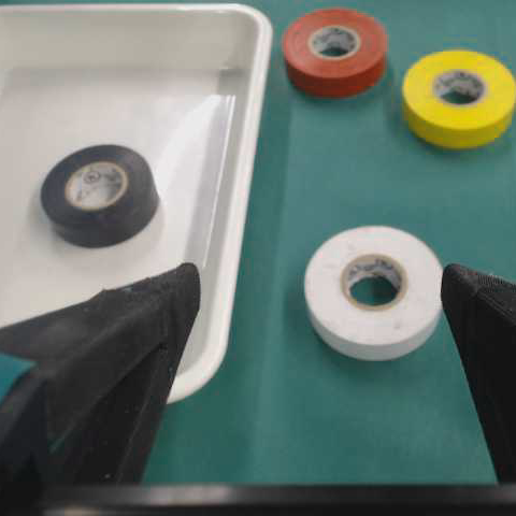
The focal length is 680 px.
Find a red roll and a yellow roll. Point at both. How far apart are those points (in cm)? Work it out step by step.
Red roll: pixel (333, 47), depth ≈ 50.5 cm
Yellow roll: pixel (459, 91), depth ≈ 47.4 cm
Offset in the image plane ≈ 9.5 cm
Depth offset = 50.5 - 47.4 = 3.1 cm
Total distance = sqrt(offset in the image plane^2 + depth offset^2) = sqrt(9.5^2 + 3.1^2) = 10.0 cm
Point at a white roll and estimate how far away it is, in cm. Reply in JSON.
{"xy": [383, 332], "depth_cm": 35.4}
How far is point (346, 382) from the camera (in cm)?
36.1
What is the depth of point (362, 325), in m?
0.357
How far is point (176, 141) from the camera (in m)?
0.462
